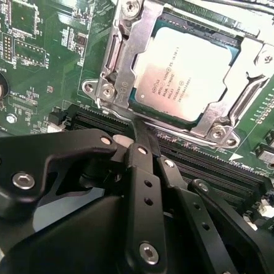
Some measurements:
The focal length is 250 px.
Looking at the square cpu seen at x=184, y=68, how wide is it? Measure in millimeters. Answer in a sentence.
In reality, the square cpu seen at x=184, y=68 is 46 mm wide.

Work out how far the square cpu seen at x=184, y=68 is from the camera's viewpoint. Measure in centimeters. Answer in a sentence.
The depth of the square cpu seen at x=184, y=68 is 13 cm.

